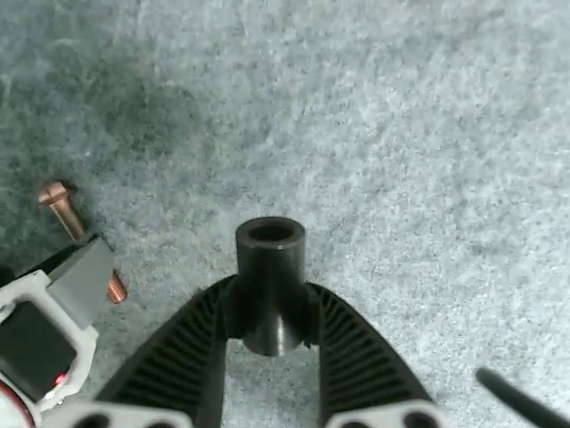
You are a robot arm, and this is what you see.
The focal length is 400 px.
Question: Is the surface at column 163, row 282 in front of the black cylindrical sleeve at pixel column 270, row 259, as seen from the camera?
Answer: No.

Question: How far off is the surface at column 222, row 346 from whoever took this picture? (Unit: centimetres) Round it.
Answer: Approximately 11 cm.

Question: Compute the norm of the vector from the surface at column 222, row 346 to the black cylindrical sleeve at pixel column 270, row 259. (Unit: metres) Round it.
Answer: Approximately 0.03 m.

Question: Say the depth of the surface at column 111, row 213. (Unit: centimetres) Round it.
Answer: Approximately 22 cm.

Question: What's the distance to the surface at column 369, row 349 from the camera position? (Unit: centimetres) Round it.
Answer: Approximately 9 cm.

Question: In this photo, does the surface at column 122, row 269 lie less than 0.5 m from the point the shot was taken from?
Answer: Yes.

